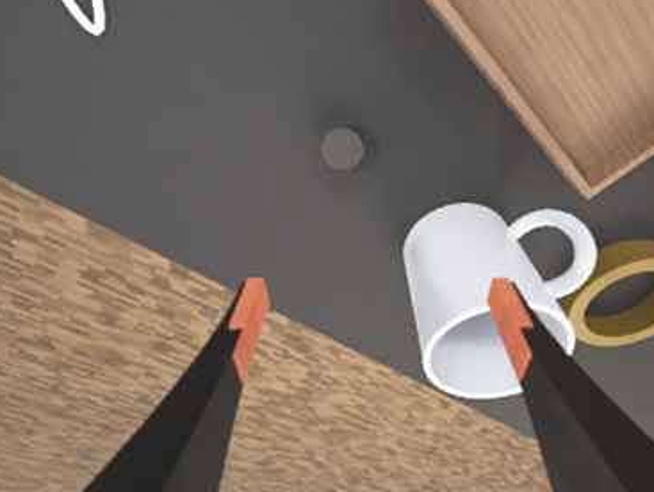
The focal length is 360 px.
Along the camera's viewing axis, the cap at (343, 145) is twenty-two centimetres out.
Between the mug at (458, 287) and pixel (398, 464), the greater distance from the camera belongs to pixel (398, 464).
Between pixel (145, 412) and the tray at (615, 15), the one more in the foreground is the tray at (615, 15).
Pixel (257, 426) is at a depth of two hundred twenty-six centimetres.
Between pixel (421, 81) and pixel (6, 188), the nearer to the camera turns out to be pixel (421, 81).
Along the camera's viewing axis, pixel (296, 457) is two hundred forty-seven centimetres out.
